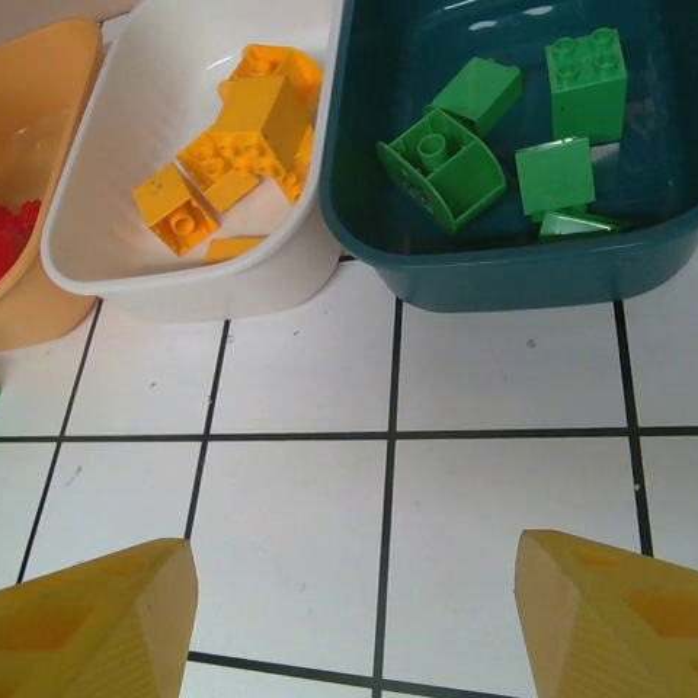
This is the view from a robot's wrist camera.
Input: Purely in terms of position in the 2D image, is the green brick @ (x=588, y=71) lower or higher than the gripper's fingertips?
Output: higher
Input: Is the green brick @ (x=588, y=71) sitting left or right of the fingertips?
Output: right
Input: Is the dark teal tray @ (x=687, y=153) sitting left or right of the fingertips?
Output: right
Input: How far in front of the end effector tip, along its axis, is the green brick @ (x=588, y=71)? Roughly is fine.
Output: 22 cm
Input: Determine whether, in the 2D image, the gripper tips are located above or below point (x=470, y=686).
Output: above
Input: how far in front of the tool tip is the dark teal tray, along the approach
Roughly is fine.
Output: 20 cm
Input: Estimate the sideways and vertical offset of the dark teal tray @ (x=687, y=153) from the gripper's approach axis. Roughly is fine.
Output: right by 15 cm, up by 4 cm
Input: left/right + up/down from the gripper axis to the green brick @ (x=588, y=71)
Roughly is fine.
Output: right by 11 cm, up by 7 cm
